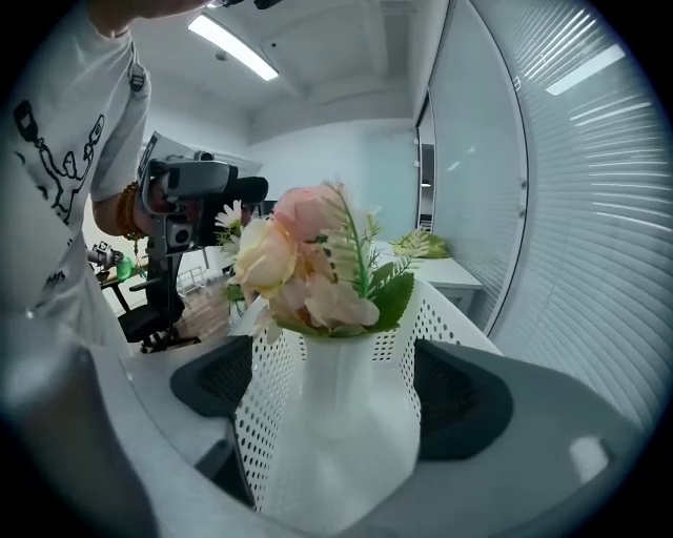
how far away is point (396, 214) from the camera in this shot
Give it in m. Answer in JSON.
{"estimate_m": 2.218}
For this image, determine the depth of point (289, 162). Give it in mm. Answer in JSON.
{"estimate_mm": 2465}
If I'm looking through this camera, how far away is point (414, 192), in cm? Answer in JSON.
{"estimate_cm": 203.0}
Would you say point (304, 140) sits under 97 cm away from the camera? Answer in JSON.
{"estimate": false}
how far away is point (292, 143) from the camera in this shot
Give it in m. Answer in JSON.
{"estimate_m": 2.335}
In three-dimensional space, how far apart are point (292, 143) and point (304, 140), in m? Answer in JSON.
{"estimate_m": 0.232}
